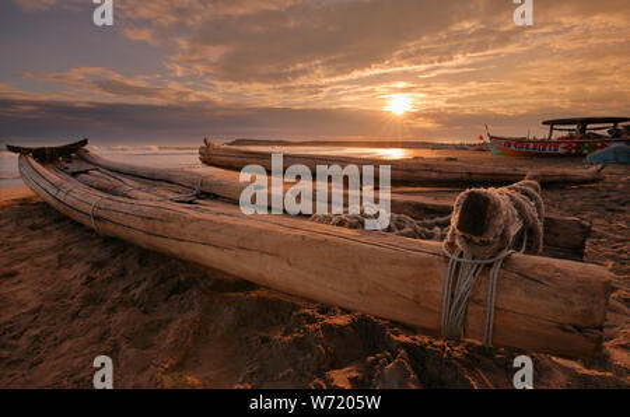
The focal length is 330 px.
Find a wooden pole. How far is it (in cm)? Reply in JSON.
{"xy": [410, 206], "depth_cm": 244.3}
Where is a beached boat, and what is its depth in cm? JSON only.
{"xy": [317, 251], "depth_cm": 148.0}
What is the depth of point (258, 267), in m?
1.636
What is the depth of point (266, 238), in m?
1.591
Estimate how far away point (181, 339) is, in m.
1.616
